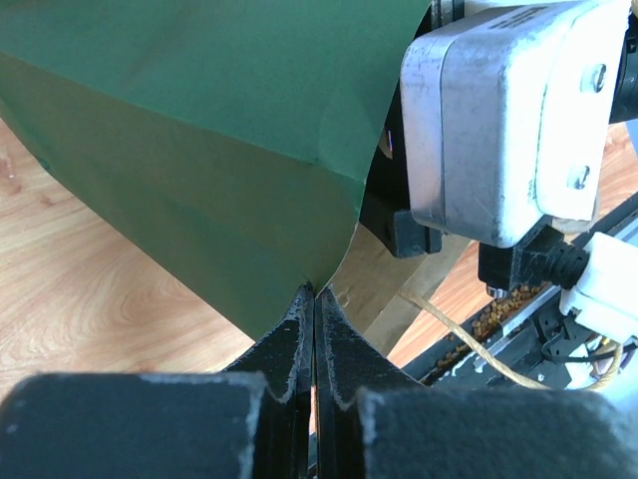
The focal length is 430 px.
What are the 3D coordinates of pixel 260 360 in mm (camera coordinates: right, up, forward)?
(-11, -24, 84)

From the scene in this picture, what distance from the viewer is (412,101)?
8.5 centimetres

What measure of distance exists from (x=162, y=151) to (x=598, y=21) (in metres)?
0.126

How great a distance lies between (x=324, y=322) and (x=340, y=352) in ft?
0.063

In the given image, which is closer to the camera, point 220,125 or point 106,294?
point 220,125

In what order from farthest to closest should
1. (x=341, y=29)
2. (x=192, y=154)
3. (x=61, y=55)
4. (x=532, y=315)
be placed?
(x=532, y=315)
(x=61, y=55)
(x=192, y=154)
(x=341, y=29)

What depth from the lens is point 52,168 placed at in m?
0.267

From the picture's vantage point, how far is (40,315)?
0.290 m

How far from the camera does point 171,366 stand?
0.325 metres

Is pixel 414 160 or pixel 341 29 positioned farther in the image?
pixel 341 29

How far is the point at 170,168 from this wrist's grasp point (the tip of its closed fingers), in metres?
0.067

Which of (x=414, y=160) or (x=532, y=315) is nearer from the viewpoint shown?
(x=414, y=160)

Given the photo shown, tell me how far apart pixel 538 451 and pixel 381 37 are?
10.2 centimetres

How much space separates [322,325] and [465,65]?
6.4cm

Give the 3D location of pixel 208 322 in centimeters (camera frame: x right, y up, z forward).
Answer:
(-8.8, -6.6, 34.2)

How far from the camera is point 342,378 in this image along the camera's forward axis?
74mm

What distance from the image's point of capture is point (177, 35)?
0.141 metres

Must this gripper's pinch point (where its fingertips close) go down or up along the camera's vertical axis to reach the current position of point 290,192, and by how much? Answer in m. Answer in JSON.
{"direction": "up", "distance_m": 0.032}

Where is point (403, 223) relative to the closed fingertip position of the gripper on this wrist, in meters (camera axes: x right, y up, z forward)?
(0.031, 0.025, 0.003)

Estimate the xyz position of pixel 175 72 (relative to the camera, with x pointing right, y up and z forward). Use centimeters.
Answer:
(-4.5, 5.3, 13.6)

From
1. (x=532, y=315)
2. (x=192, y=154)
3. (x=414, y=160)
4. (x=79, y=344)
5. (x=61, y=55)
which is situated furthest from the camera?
(x=532, y=315)

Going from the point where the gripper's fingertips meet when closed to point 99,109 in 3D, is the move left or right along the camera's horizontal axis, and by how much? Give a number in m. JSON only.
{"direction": "left", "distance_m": 0.082}

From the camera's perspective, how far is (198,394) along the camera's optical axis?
0.033 metres

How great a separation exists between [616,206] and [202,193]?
2.246 feet

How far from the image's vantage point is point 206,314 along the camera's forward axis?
342mm

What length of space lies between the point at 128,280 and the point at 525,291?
17.93 inches

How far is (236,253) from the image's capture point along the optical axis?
0.505 ft
